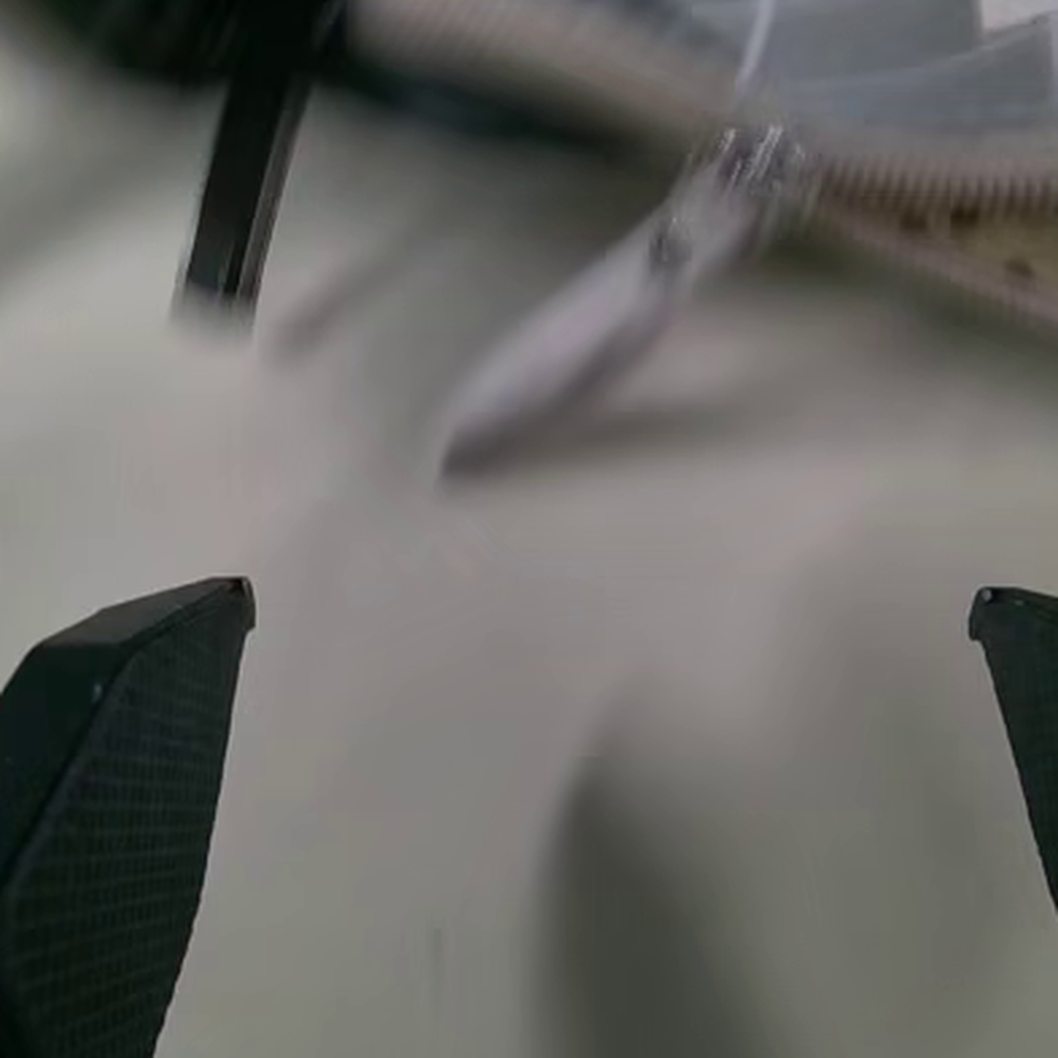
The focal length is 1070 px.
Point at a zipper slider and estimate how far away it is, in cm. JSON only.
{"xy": [749, 184], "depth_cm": 13.3}
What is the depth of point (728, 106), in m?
0.126
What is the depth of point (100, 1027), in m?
0.067
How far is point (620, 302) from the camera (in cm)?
15.1
